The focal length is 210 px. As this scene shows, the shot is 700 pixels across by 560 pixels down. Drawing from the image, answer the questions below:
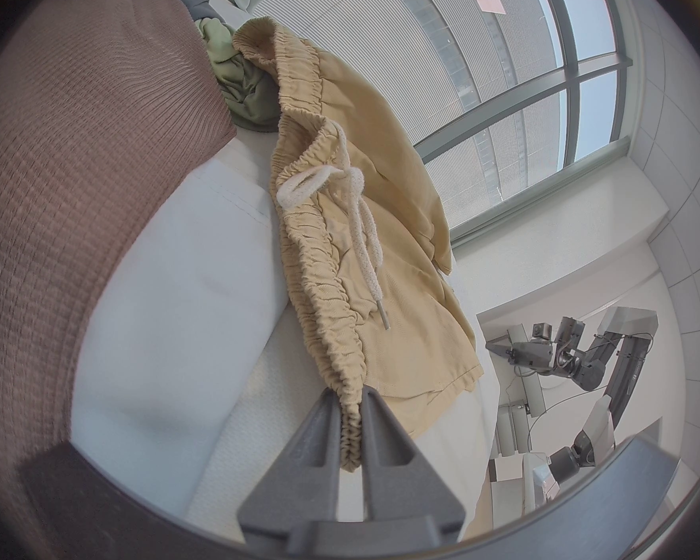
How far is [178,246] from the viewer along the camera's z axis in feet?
0.188

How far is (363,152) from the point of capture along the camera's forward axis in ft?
0.468

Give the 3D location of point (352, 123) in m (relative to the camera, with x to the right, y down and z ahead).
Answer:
(0.002, -0.111, 0.124)

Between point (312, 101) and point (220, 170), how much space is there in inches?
2.77

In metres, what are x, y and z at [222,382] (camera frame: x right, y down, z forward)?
(-0.041, 0.034, 0.056)

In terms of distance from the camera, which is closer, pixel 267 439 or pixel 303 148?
pixel 267 439

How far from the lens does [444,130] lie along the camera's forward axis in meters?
1.144

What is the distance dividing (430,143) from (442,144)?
0.081 metres

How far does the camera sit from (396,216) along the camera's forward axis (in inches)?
7.95

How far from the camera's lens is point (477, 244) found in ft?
6.302

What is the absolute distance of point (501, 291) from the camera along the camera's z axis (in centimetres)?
171.7

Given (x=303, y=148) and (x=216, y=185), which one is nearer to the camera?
(x=216, y=185)

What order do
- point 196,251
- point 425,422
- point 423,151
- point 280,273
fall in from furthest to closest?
point 423,151 > point 425,422 > point 280,273 > point 196,251

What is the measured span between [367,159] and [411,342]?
156 millimetres

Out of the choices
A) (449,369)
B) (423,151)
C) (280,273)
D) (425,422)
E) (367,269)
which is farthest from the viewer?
(423,151)

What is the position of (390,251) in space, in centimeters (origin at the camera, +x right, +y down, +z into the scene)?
(4.0, -2.8, 20.2)

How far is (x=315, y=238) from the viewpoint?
101mm

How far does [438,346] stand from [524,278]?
6.831ft

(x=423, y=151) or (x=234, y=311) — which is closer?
(x=234, y=311)

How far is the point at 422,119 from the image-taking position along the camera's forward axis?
1099 millimetres

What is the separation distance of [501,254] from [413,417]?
221.6 centimetres

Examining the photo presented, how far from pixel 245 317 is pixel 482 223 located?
221.9 cm

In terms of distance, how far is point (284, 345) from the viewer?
0.086 m
